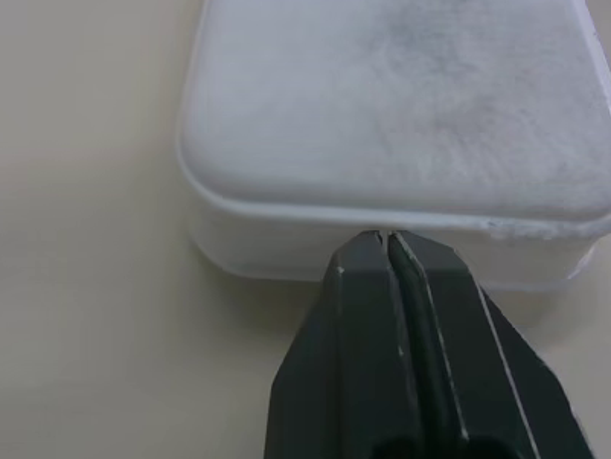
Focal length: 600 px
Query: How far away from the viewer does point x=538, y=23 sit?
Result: approx. 116 millimetres
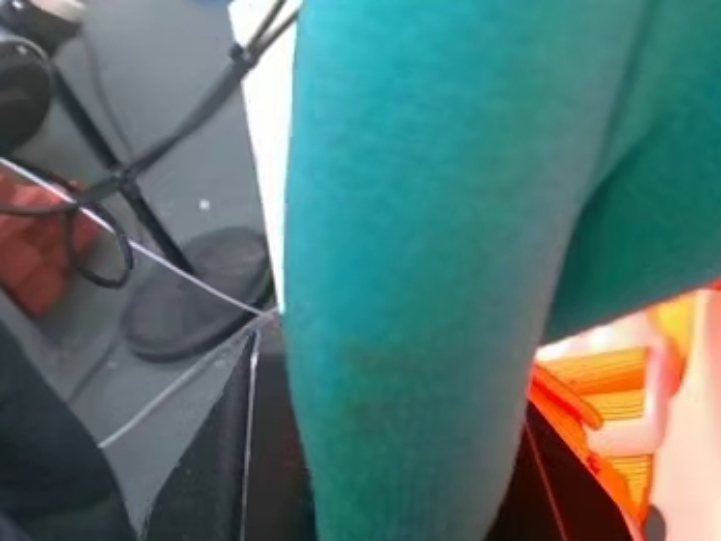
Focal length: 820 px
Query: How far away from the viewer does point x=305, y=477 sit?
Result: approx. 65 millimetres
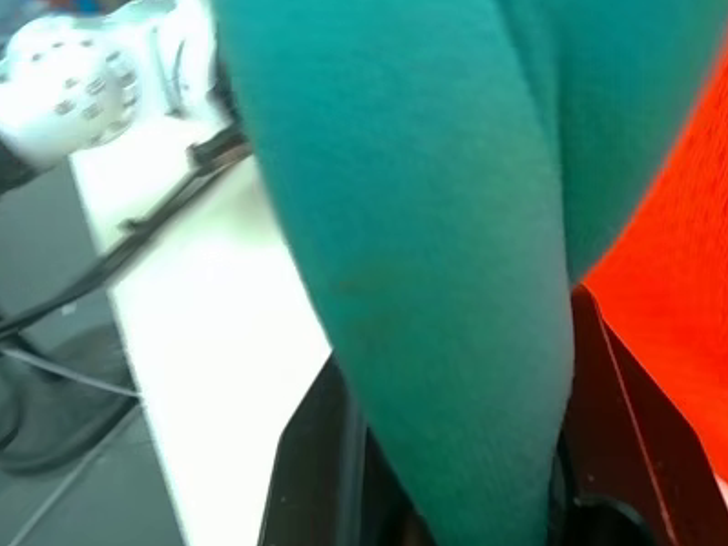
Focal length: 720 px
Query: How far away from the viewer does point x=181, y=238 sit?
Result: approx. 429 millimetres
